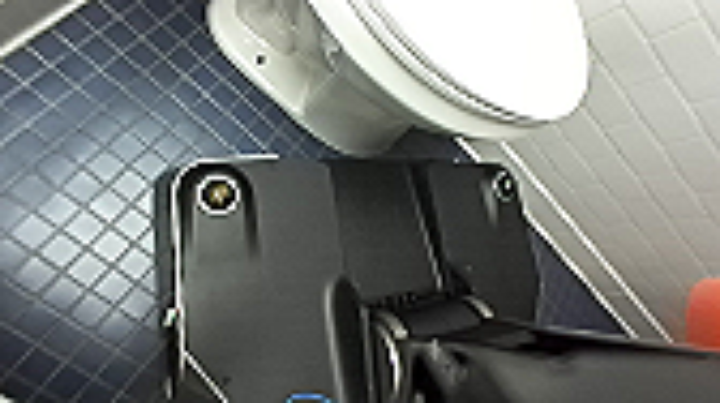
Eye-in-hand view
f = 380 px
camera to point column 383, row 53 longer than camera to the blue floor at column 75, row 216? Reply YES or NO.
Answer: NO
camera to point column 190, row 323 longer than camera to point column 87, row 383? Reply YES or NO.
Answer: NO
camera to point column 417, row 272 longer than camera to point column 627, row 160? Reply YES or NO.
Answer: NO
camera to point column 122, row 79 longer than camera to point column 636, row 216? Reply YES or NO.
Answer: NO
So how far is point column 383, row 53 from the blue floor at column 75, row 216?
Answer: 58.6cm
